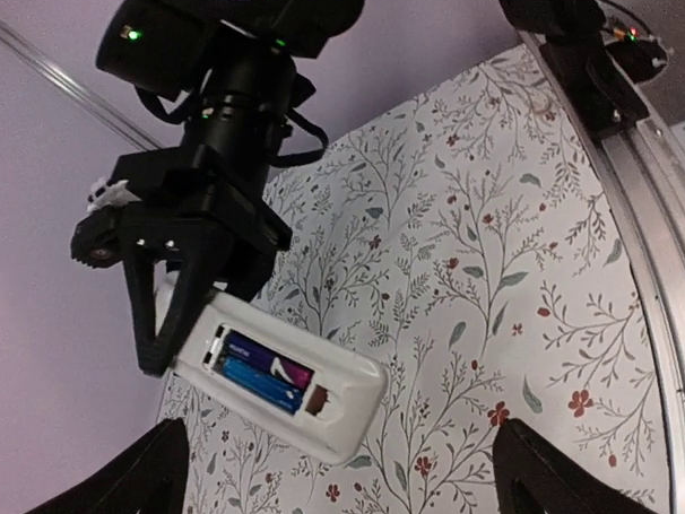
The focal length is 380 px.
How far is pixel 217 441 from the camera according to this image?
17.90 inches

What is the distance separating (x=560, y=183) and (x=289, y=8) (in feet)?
0.920

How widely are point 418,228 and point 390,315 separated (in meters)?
0.103

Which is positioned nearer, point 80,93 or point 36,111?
point 36,111

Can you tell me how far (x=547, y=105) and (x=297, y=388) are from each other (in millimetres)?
404

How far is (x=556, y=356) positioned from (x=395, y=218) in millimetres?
254

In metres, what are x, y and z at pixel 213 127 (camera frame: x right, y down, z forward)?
(-0.070, -0.070, 0.192)

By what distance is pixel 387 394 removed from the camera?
0.335 metres

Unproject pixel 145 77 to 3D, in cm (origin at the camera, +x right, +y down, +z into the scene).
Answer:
(-11.4, -10.3, 18.7)

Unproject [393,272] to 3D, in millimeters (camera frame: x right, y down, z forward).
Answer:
(55, 17, 410)

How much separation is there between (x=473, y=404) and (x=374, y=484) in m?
0.110

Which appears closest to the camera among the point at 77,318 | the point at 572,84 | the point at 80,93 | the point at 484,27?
the point at 572,84

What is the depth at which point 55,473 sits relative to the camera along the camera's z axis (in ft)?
1.445

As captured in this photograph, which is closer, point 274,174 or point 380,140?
point 380,140

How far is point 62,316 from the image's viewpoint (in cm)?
54.5

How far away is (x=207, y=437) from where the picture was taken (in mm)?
474

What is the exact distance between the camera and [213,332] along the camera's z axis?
169mm

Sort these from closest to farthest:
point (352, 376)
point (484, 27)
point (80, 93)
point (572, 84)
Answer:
1. point (352, 376)
2. point (572, 84)
3. point (484, 27)
4. point (80, 93)

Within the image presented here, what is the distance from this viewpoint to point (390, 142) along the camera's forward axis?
0.543 m

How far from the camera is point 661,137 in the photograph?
0.841 feet

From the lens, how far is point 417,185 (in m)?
0.454

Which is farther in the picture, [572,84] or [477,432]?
[572,84]

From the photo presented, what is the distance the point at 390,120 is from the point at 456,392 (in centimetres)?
43.3
